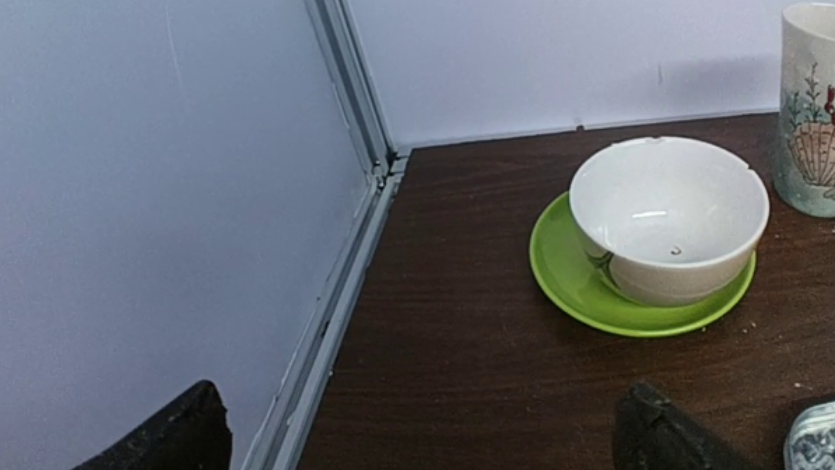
### Are my finger tips less than 600mm off from the white bowl at pixel (x=670, y=210)? Write 1 for yes and 0 for no.
1

